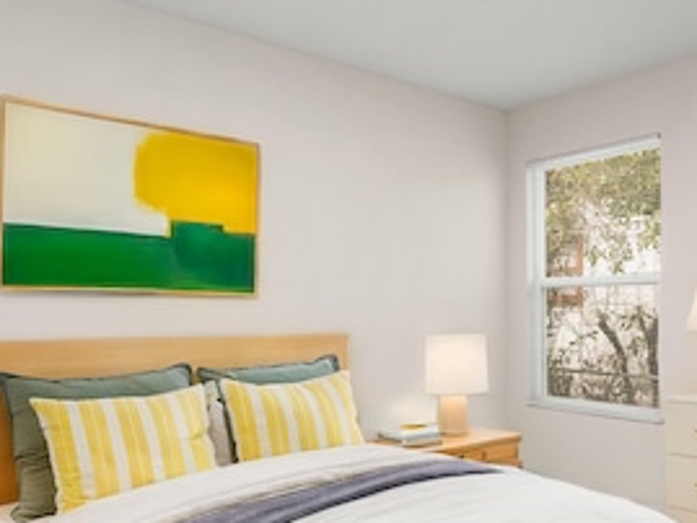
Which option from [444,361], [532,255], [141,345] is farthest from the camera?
[532,255]

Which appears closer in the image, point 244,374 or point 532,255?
point 244,374

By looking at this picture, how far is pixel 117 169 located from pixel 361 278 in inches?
50.6

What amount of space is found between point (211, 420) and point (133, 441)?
43 centimetres

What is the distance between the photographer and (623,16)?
126 inches

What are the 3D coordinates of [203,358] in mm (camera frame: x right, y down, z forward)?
(-592, 415, 3349)

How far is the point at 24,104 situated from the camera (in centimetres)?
303

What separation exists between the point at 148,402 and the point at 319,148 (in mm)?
1582

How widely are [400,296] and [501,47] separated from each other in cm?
134

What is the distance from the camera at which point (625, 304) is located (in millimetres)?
4048

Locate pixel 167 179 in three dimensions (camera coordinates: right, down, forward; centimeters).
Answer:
(-72, -33, 334)

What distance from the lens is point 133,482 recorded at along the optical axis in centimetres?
258

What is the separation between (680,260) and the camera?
366 cm

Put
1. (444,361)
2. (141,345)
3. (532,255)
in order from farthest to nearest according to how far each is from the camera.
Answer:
(532,255)
(444,361)
(141,345)

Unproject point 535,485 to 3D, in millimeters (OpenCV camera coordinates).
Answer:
(602, 719, 2410)

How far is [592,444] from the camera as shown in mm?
4041

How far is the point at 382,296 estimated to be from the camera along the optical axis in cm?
401

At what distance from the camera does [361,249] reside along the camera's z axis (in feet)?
13.0

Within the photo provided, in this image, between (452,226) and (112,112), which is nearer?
(112,112)

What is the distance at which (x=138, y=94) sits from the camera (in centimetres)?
331

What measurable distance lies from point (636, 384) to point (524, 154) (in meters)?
1.49

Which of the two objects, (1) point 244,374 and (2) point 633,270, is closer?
(1) point 244,374

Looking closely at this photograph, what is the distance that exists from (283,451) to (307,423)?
0.48 ft
